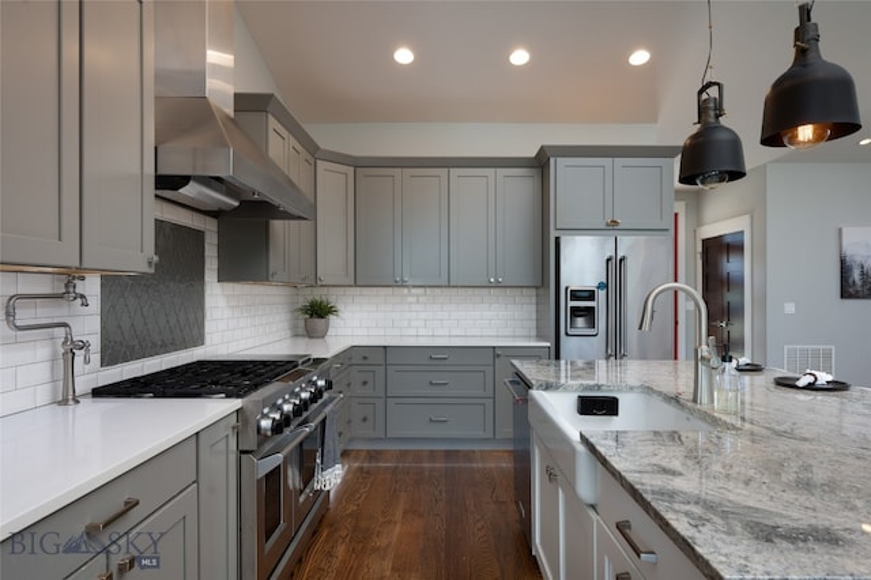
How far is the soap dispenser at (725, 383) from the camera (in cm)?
145.2
